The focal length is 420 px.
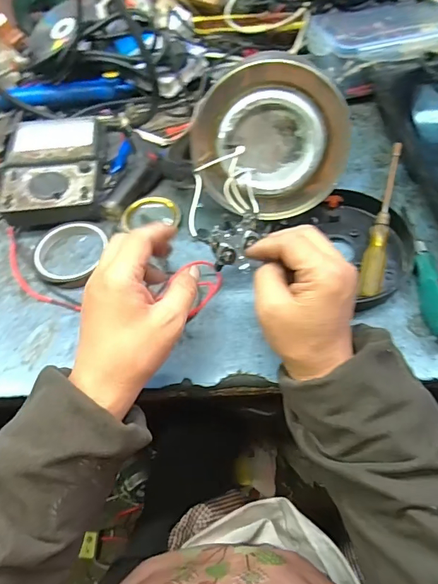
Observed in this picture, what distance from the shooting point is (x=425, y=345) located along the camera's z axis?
416 millimetres

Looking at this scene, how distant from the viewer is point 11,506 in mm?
289

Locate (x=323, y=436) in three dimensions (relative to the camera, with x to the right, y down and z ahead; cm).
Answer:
(8.3, 11.5, 33.8)

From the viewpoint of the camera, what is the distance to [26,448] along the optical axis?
0.292m

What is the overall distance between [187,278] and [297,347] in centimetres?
10.9

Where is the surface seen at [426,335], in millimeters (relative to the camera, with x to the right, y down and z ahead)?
(206, 43, 420)

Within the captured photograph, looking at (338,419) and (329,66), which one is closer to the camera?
(338,419)

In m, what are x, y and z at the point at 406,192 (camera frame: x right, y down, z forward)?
(0.234, -0.124, 0.526)

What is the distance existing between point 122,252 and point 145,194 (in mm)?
229

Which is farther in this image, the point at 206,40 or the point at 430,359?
the point at 206,40

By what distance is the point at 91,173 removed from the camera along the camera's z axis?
1.734ft

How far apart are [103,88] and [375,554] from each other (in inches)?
26.22

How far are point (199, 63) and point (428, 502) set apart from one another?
0.625 metres

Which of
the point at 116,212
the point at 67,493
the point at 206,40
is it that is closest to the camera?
the point at 67,493

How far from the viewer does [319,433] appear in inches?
13.43

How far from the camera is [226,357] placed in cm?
41.8

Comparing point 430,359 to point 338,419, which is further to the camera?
point 430,359

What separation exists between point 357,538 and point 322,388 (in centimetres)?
12.4

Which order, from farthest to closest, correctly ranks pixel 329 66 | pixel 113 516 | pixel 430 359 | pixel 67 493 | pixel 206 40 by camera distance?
pixel 113 516
pixel 206 40
pixel 329 66
pixel 430 359
pixel 67 493

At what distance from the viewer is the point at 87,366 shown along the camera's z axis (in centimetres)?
32.4

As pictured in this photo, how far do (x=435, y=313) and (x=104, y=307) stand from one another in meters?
0.310

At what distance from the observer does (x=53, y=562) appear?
0.316 m

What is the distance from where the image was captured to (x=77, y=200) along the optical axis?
1.631 ft
